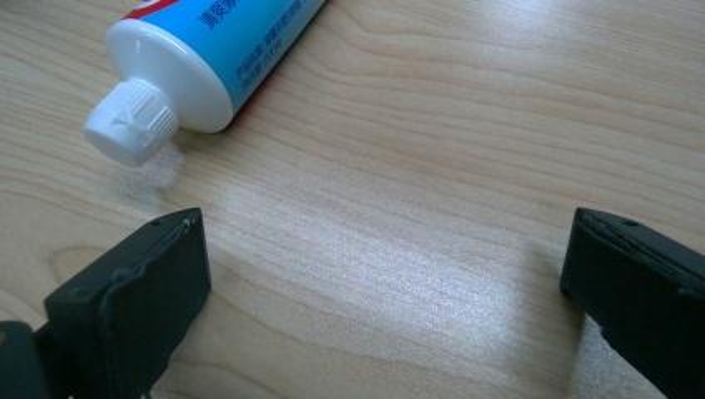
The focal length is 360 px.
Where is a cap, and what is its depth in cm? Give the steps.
Pixel: (132, 123)
Opposite edges: (103, 152), (162, 93)
Span in the image = sqrt((162 - 103)**2 + (152 - 93)**2) = 83 px
Real span ~ 2.1 cm
Distance = focal length * real span / span in the image = 360 * 2.1 / 83 = 9.1 cm
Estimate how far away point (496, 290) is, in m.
0.10
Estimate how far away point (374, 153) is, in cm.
11.8
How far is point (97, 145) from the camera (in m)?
0.09
